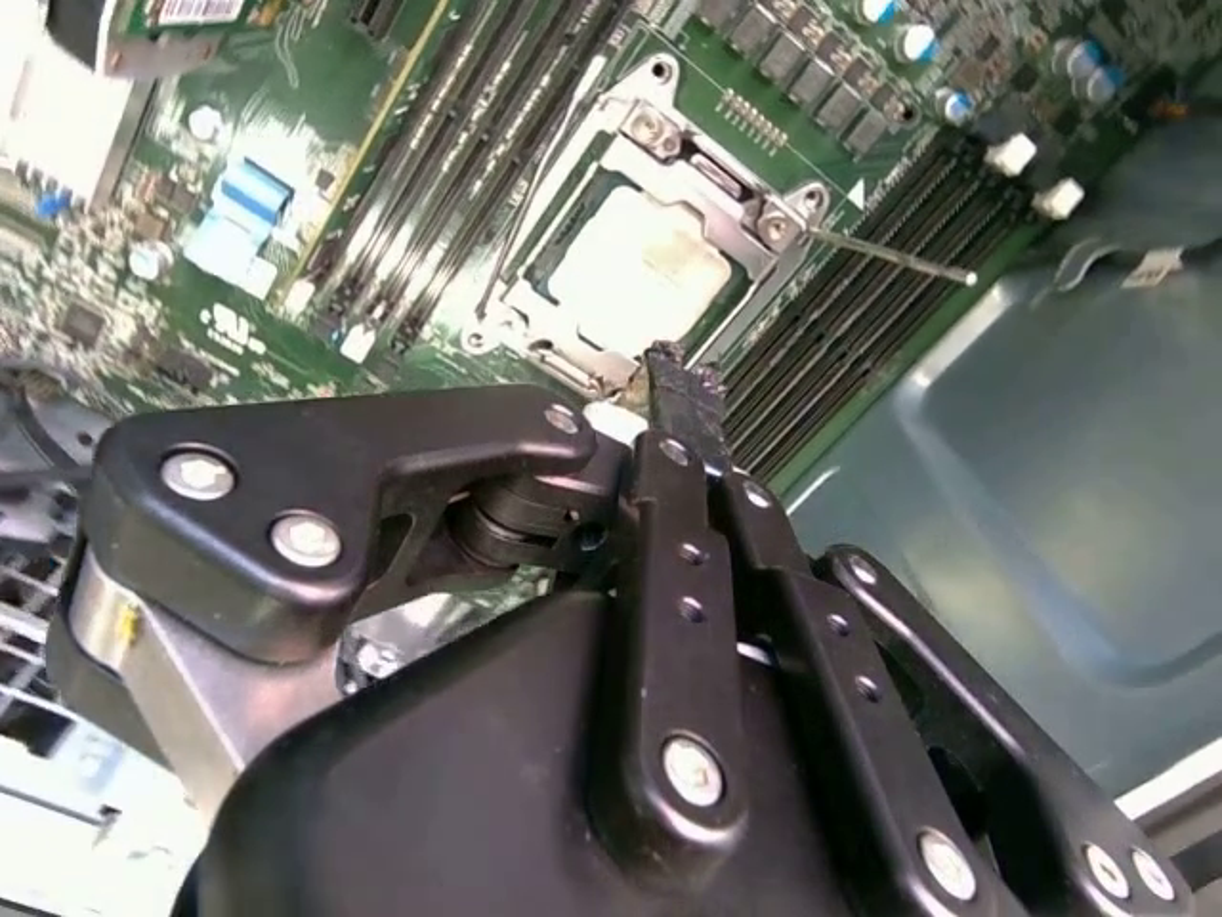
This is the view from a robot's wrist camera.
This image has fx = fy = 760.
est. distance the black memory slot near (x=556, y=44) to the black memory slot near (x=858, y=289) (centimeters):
11.1
